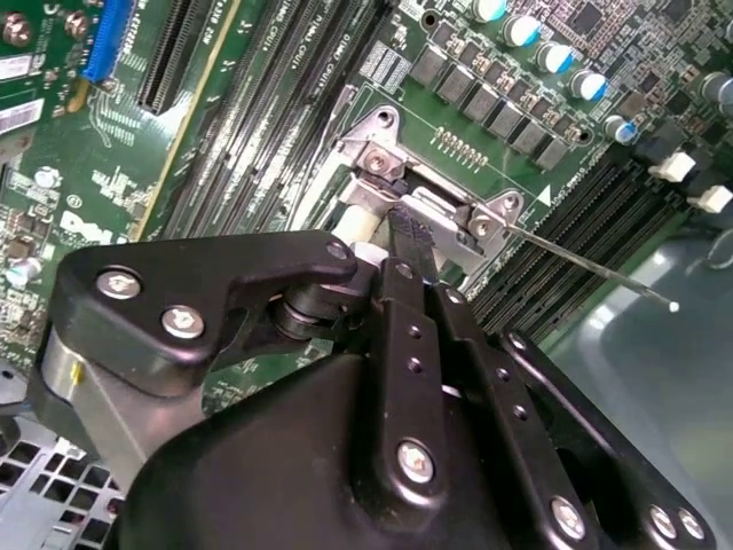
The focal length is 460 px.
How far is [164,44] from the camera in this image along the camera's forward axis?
133mm

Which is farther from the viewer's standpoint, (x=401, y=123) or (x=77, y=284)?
(x=401, y=123)

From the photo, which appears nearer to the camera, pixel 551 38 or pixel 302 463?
pixel 302 463

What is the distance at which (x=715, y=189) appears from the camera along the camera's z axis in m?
0.148

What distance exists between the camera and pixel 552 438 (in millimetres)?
103

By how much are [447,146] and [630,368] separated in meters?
0.108

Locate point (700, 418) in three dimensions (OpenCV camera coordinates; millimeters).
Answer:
(104, 45, 139)

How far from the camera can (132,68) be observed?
0.476ft

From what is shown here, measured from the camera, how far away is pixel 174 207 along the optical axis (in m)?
0.164

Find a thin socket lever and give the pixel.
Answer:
(584,265)

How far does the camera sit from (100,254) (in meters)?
0.073

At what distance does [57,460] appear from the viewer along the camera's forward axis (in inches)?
9.88

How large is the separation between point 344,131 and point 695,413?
14.5 centimetres

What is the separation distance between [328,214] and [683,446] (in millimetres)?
138

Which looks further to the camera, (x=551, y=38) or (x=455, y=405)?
(x=551, y=38)

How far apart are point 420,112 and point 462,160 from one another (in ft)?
0.074

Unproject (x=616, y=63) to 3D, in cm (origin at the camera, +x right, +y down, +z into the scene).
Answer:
(8.1, -6.7, 14.4)

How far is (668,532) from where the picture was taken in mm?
76
